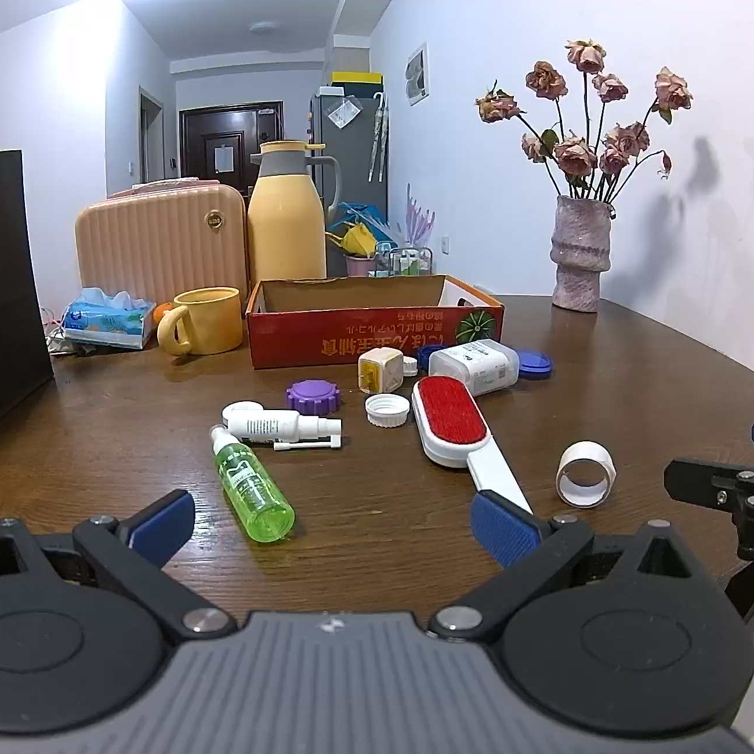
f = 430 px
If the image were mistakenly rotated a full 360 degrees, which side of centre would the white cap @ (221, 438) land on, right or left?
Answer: left
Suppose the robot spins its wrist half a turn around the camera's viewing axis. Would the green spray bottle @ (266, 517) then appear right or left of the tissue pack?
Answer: left
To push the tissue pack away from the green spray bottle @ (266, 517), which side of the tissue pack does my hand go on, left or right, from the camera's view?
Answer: right
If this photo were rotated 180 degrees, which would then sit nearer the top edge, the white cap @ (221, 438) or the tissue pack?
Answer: the white cap
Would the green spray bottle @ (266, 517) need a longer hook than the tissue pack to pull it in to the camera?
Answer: no
